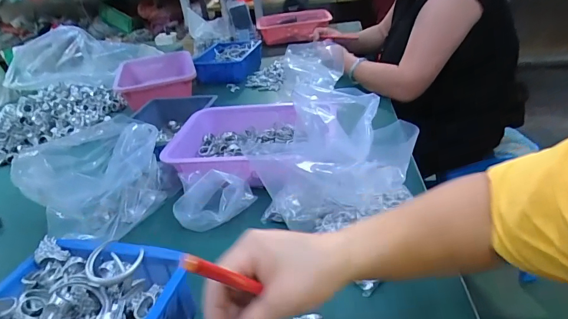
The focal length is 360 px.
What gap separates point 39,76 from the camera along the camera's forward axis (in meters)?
1.189

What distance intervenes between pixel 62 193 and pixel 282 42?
1.014 metres

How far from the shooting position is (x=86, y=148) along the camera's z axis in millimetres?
683

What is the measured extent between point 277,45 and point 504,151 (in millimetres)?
850

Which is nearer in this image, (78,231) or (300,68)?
(78,231)

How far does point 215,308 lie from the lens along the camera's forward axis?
0.838 ft

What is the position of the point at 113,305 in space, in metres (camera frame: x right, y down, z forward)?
(-0.184, 0.158, 0.394)

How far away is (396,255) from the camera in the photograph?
0.298 meters

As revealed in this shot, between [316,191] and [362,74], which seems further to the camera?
[362,74]

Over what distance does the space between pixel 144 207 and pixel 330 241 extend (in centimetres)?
45.2

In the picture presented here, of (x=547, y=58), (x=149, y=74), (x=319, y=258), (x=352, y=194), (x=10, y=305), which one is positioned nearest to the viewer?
(x=319, y=258)

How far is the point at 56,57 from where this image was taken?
1303 millimetres

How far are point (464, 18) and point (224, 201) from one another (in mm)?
650

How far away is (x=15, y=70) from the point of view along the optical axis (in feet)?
3.888

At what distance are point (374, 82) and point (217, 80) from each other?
523 mm

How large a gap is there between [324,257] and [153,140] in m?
0.483

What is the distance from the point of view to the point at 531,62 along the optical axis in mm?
2193

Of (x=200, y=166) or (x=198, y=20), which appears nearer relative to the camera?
(x=200, y=166)

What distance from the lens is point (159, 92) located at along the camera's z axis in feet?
3.311

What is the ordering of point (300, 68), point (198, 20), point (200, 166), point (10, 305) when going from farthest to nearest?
point (198, 20) > point (300, 68) > point (200, 166) > point (10, 305)

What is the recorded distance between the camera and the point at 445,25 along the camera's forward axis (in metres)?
0.792

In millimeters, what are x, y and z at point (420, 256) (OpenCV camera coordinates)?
(115, 82, 305)

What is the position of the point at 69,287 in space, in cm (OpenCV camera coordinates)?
(-23.2, 13.9, 39.5)
